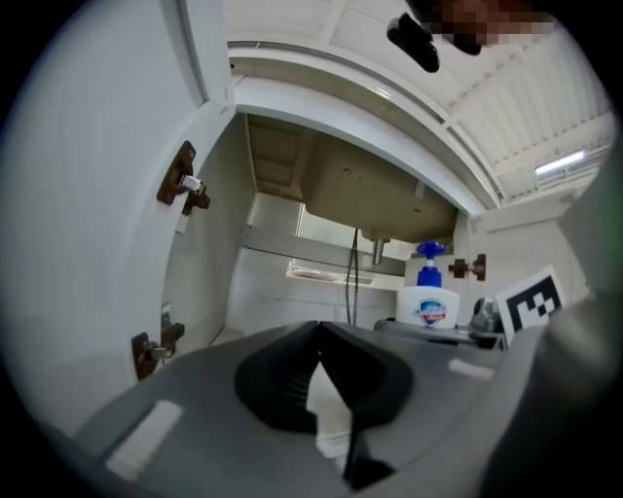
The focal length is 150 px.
Q: Depth check: is the point at (226,146) in front of the point at (272,215) from the camera's point of view?
A: Yep.
Q: Taking 20 centimeters as the threshold, is the point at (269,154) beyond it from the camera?
A: Yep.
Q: I want the one farther from the camera, the point at (336,190) or the point at (338,290).
A: point at (338,290)
Q: which one is more distant the point at (375,276) or the point at (257,188)
A: point at (375,276)
Q: how far is it the point at (257,188) to the point at (336,190)
(in cm) Just the number.
A: 36.4
Q: Find the real distance, not the image one, between the point at (272,215) and the point at (226,146). (in cm) Just the number.
A: 37.7
